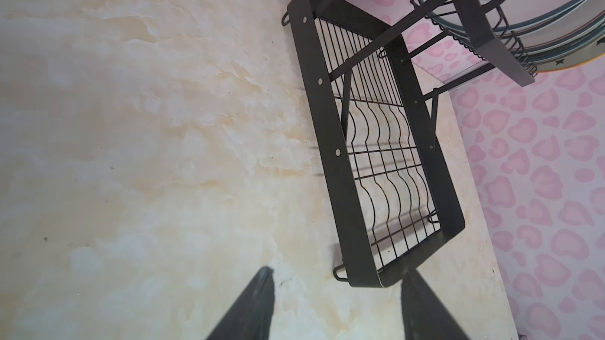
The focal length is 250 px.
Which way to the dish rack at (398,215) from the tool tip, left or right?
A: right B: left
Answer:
A: right
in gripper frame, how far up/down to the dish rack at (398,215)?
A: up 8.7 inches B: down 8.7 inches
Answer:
B: down 8.7 inches
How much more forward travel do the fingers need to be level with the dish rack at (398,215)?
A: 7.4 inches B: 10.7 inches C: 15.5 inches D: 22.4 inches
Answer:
B: 10.7 inches
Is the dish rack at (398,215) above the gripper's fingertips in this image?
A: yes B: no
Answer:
A: yes
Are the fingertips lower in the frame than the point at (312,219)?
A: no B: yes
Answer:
B: yes
